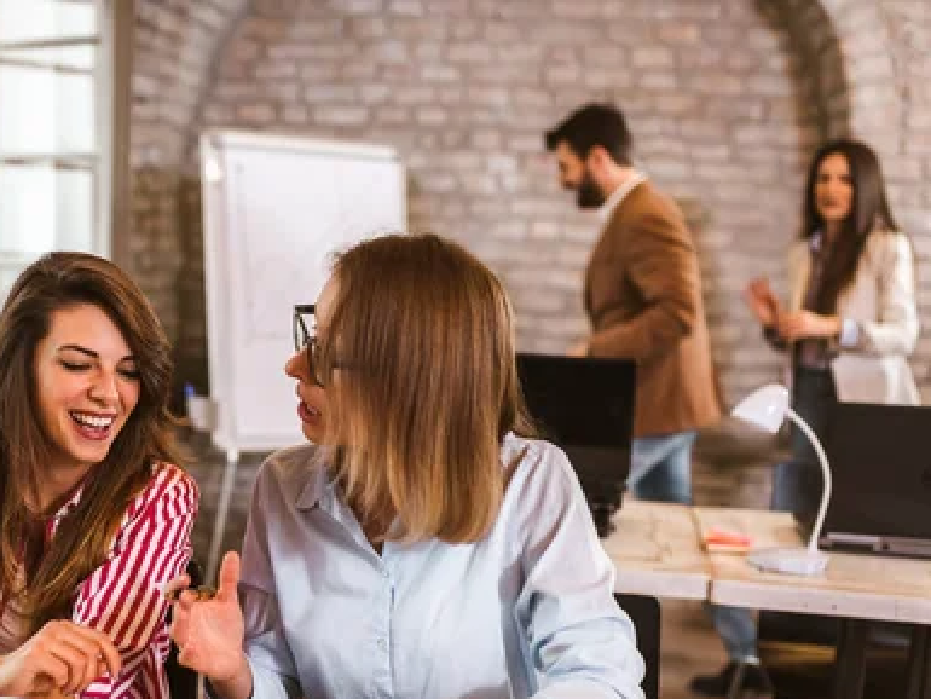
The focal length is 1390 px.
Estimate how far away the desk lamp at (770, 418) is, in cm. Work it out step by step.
Opposite edges: (775, 383), (799, 576)
True span ≈ 36.4 cm
Span in pixels = sqrt((799 - 775)^2 + (576 - 383)^2) = 194 px
Depth = focal length * true span / span in pixels = 1390 * 36.4 / 194 = 260.8 cm
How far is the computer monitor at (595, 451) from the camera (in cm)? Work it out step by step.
Opposite edges: (612, 360), (602, 537)
True span ≈ 38.1 cm
Span in pixels = sqrt((612 - 602)^2 + (537 - 360)^2) = 177 px
Depth = focal length * true span / span in pixels = 1390 * 38.1 / 177 = 299.2 cm
